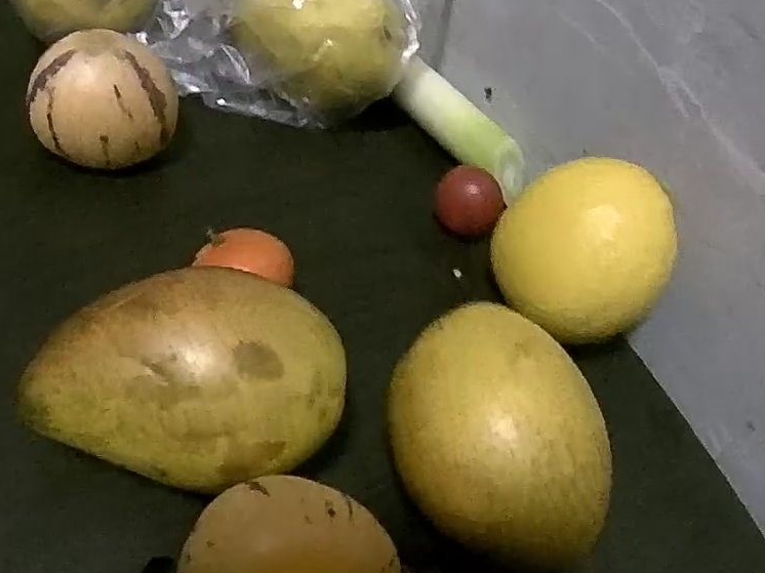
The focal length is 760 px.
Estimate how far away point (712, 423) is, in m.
0.233
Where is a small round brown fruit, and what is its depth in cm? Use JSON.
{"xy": [104, 107], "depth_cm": 22.2}
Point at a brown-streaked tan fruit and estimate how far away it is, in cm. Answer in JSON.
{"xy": [200, 379], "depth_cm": 15.7}
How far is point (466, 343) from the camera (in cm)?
17.3
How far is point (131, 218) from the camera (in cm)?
23.9
